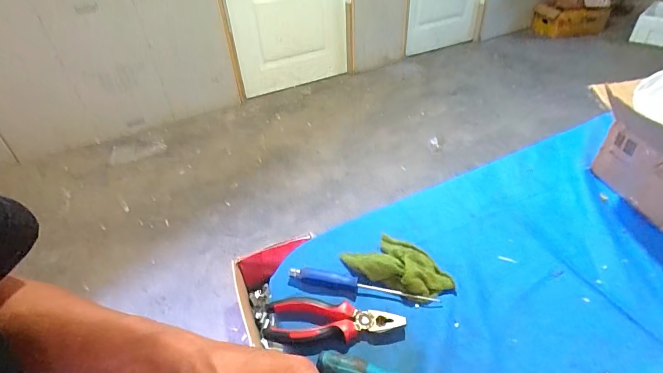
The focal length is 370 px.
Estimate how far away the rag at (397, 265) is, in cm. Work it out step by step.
Opposite edges: (345, 253), (453, 290)
Real size across the line of sight ≈ 15.1 cm
Apparent size = sqrt((453 - 345)^2 + (290 - 253)^2) = 114 px
Distance = focal length * real size / apparent size = 370 * 15.1 / 114 = 49.0 cm
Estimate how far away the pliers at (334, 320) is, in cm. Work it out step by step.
Opposite edges: (264, 322), (406, 324)
Real size across the line of sight ≈ 16.7 cm
Apparent size = sqrt((406 - 264)^2 + (324 - 322)^2) = 142 px
Distance = focal length * real size / apparent size = 370 * 16.7 / 142 = 43.5 cm
